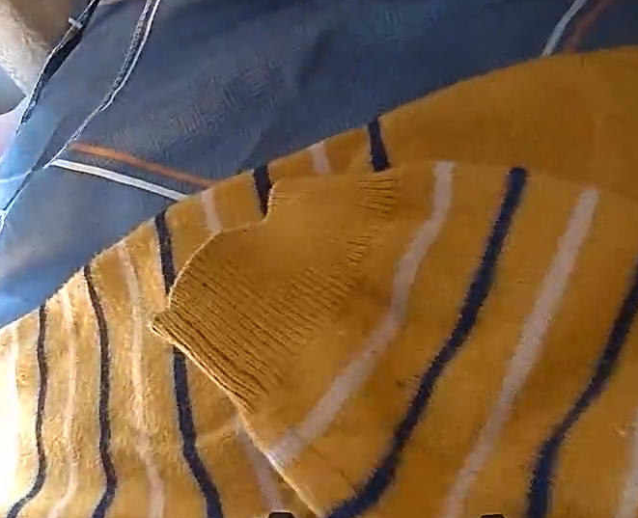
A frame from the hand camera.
The depth of the point at (482, 149) is 174 mm.
The depth of the point at (619, 263) is 138 mm.
The depth of the point at (283, 451) is 136 mm.
The depth of the point at (621, 395) is 123 mm.
